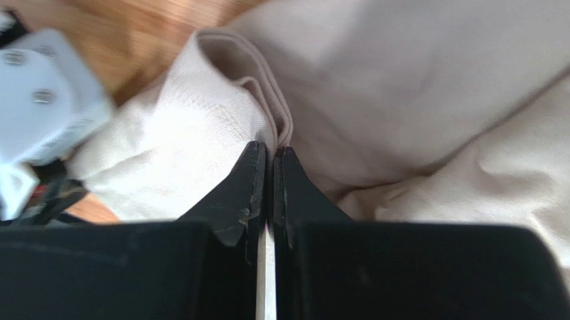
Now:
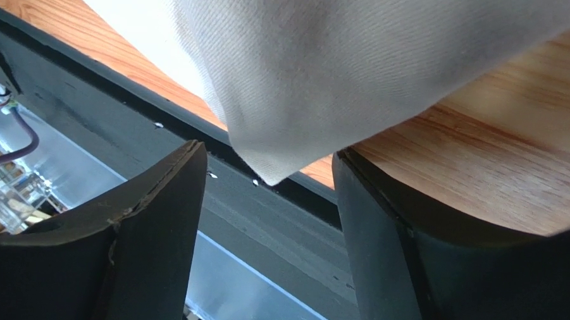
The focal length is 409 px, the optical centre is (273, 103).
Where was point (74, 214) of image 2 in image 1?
on the gripper
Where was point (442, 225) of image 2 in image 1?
on the gripper
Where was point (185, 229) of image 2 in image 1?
on the gripper
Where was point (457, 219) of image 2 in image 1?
on the gripper
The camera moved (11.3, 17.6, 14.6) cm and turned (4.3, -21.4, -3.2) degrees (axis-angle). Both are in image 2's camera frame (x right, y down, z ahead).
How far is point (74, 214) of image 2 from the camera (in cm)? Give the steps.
Match in image 1: it moves with the camera, so can't triangulate
Estimated depth ≈ 8.3 cm
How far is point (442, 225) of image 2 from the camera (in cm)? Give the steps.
Match in image 1: it moves with the camera, so can't triangulate
Estimated depth ≈ 7.4 cm
